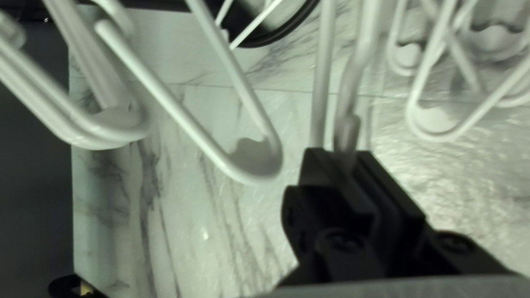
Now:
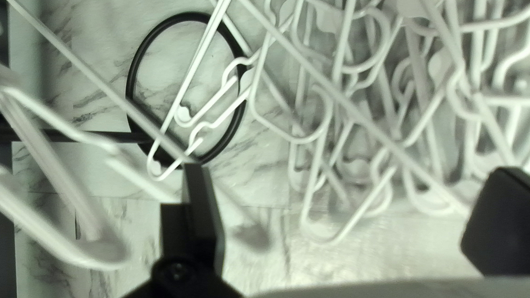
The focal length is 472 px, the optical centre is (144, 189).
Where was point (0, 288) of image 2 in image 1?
[57, 180]
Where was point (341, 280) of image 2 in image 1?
[439, 191]
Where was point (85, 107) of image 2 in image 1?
out of view
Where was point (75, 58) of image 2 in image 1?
out of view
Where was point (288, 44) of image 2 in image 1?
out of view
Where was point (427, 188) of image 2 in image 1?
out of view
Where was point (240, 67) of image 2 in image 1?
out of view
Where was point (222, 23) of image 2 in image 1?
out of view
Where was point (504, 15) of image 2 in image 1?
out of view
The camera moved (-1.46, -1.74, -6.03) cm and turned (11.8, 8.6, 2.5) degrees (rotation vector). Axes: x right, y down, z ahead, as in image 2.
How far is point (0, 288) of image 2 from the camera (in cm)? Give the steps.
Match in image 1: (57, 180)
Lens distortion: small
Corrected for the turn = (57, 180) rotated by (-11.8, -8.6, -2.5) degrees = (-20, 286)
Disparity in x = -20 - 0 = -20 px
Pixels from centre = -20 - 144 = -164 px
Depth = (focal length * move right - pixels from centre * move ahead) / disparity = (472 * (-1.46) - (-164) * (-6.03)) / (-20) = (-689.12 - 988.92) / (-20) = -1678.04 / (-20) = 83.9 cm
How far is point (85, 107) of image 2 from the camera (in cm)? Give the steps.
Match in image 1: out of view, so can't triangulate
Depth by eye ≈ 60.7 cm
